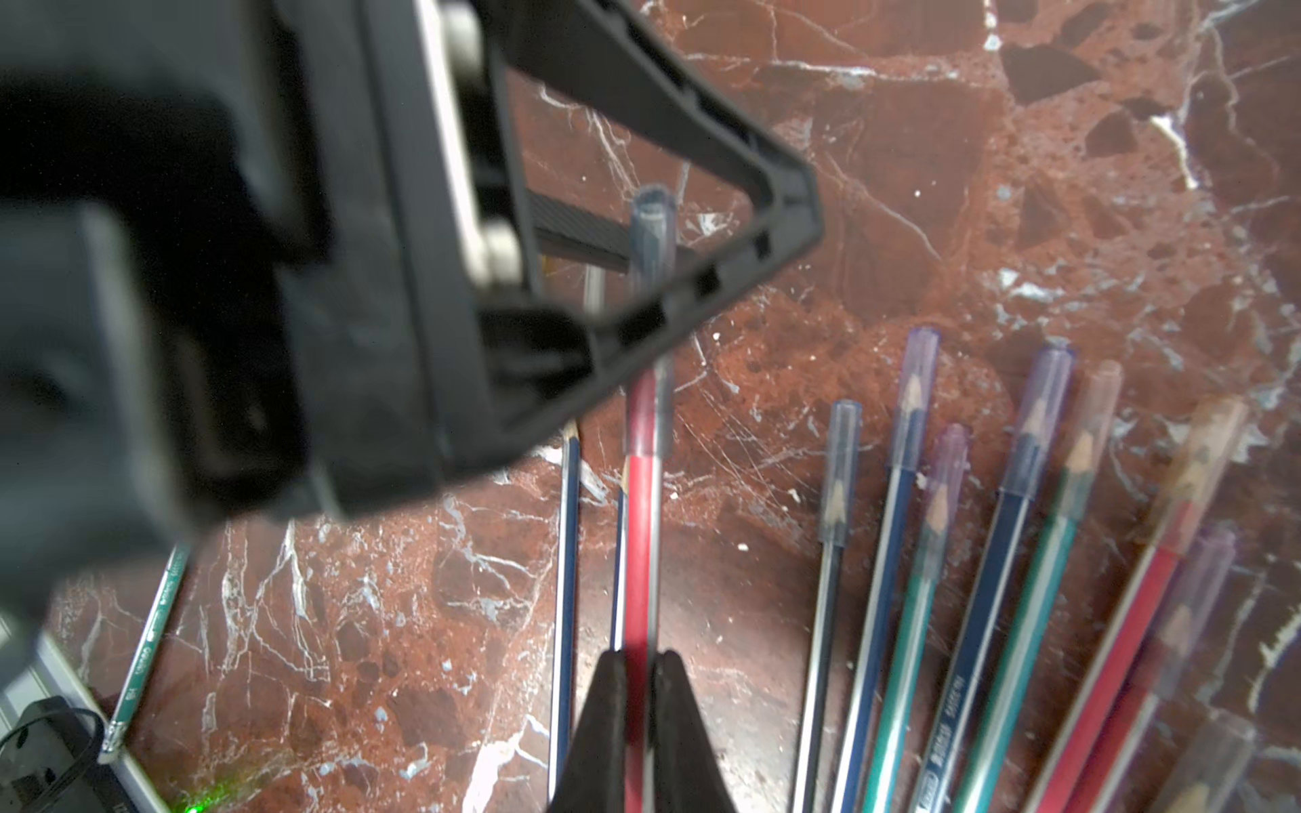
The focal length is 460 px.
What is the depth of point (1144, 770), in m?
0.127
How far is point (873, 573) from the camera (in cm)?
14.8
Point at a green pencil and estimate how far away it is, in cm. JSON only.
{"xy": [951, 450], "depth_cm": 14.7}
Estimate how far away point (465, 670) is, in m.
0.188
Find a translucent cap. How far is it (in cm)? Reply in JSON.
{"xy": [923, 340], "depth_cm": 15.5}
